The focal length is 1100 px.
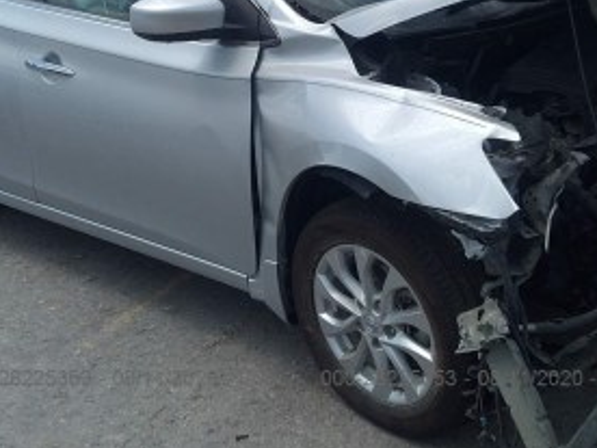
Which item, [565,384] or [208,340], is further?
[208,340]

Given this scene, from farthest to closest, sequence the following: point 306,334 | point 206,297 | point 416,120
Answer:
1. point 206,297
2. point 306,334
3. point 416,120

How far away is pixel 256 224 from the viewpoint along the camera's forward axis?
359cm

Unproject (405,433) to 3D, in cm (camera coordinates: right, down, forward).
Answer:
(32, 62, 335)

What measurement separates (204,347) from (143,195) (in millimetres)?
598

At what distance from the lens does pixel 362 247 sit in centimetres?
325

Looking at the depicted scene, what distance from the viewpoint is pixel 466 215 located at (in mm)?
2837

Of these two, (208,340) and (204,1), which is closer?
(204,1)

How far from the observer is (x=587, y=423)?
9.13 feet

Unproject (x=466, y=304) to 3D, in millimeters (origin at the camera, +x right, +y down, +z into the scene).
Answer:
(461, 217, 3051)

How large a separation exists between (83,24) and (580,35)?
71.3 inches

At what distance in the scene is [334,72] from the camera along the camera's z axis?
3.30 metres

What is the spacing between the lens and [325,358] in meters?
3.55

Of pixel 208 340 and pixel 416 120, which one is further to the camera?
pixel 208 340

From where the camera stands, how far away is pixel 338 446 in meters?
3.41

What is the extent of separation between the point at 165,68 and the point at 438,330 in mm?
1333

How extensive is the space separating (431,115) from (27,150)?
1.99 meters

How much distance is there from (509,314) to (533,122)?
660 mm

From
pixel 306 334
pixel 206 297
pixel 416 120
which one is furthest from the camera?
pixel 206 297

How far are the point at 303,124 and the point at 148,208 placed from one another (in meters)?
0.88

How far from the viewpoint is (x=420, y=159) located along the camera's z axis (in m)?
2.97

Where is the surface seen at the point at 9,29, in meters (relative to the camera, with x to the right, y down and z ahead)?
(-1.15, -0.77, 4.33)

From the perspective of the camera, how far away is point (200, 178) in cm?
370
